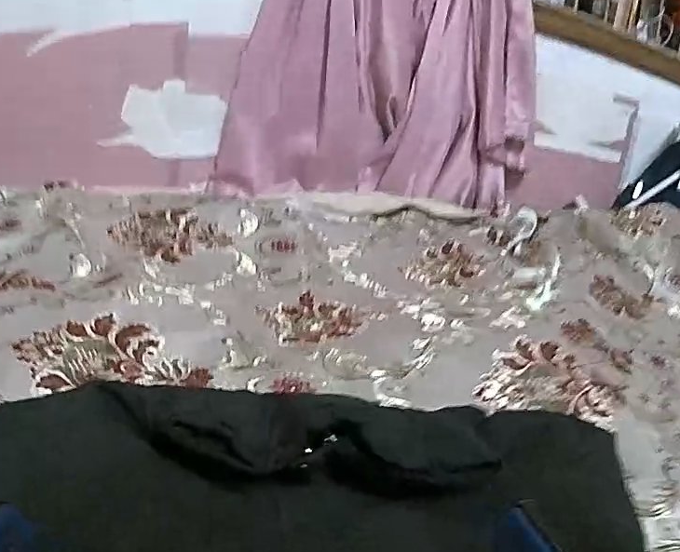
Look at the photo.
Is a floral bedspread visible?
=> Yep
Which is the closer of the two, the surface at column 504, row 487 or the surface at column 401, row 218?
=> The surface at column 504, row 487
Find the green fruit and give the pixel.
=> Not in frame
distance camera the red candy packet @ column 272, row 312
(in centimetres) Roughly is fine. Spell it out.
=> Red candy packet not visible
